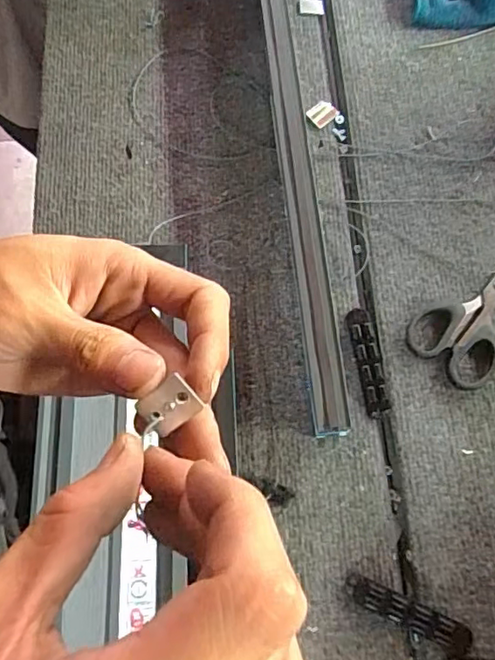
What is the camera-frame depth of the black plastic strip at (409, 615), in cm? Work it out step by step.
Opposite edges: (345, 584), (472, 647)
Real size parallel to the image plane ≈ 9.0 cm
Size in the image = √((472 − 345)² + (647 − 584)²) = 142 px
Focal length ≈ 560 px
Depth = focal length × real size ÷ size in the image = 560 × 9.0 ÷ 142 = 35.5 cm
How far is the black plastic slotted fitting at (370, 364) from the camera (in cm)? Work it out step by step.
Opposite edges: (355, 308), (380, 416)
Real size parallel to the image plane ≈ 8.1 cm
Size in the image = √((380 − 355)² + (416 − 308)²) = 111 px
Depth = focal length × real size ÷ size in the image = 560 × 8.1 ÷ 111 = 40.9 cm
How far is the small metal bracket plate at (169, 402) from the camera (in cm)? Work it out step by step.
Opposite edges: (138, 432), (191, 388)
Real size parallel to the image plane ≈ 2.4 cm
Size in the image = √((191 − 138)² + (432 − 388)²) = 69 px
Depth = focal length × real size ÷ size in the image = 560 × 2.4 ÷ 69 = 19.5 cm
